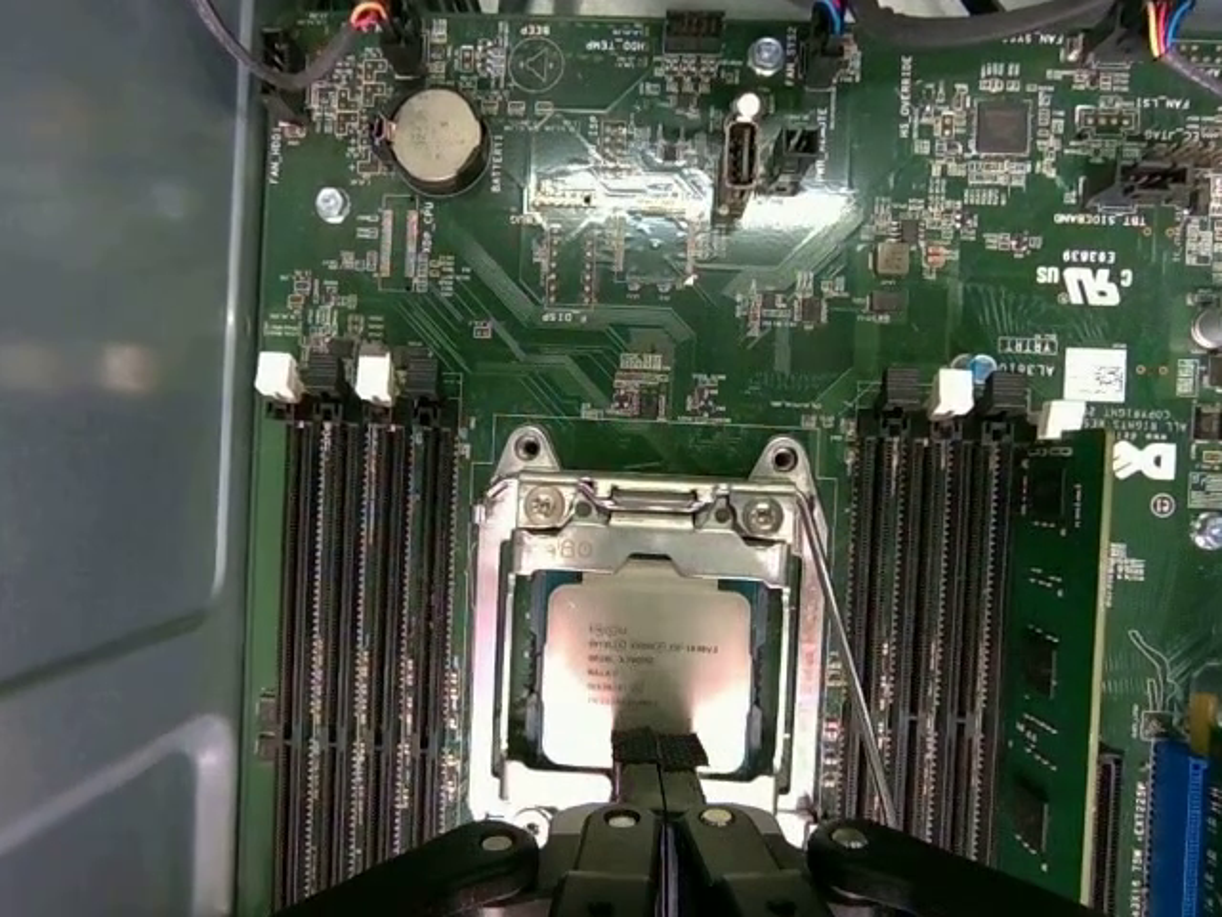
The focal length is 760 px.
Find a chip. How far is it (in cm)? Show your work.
Pixel: (1003, 123)
Edges: (1003, 100), (1003, 153)
Apparent size = 153 - 100 = 53 px
Physical size ≈ 1.2 cm
Depth = focal length * physical size / apparent size = 760 * 1.2 / 53 = 17.2 cm
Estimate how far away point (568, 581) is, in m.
0.160
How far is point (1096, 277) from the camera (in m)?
0.162
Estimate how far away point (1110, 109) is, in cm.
16.2
